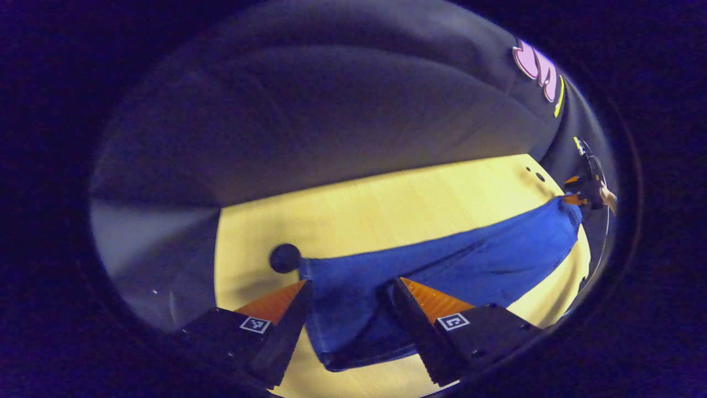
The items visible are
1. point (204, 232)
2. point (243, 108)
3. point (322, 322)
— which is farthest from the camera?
point (204, 232)

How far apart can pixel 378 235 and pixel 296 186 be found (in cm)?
16.0

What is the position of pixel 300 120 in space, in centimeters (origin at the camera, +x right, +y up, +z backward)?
(-5.2, 9.0, -14.9)

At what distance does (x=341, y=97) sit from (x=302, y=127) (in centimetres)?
5.2

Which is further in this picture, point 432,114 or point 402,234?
point 402,234

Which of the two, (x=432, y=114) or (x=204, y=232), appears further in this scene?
(x=204, y=232)

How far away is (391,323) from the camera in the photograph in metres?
0.17

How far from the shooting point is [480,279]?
8.17 inches

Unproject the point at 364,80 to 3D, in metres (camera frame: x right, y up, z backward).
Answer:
(0.010, 0.121, -0.120)

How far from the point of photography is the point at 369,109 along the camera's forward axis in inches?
6.16

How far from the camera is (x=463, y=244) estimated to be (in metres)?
0.25

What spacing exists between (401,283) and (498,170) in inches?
20.31

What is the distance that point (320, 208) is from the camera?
29.3 cm

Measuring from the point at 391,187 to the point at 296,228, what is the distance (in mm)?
190

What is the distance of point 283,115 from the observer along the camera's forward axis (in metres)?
0.14

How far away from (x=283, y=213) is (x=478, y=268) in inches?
13.68

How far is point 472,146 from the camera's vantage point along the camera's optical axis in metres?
0.29

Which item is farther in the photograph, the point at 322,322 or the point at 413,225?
the point at 413,225

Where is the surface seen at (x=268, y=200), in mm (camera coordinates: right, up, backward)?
(-152, 4, -292)

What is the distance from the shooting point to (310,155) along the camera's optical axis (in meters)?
0.21

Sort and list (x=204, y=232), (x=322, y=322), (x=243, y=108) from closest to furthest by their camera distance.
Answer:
(x=243, y=108), (x=322, y=322), (x=204, y=232)

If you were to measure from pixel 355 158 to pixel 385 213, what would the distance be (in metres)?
0.12

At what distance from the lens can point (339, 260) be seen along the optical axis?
0.763ft
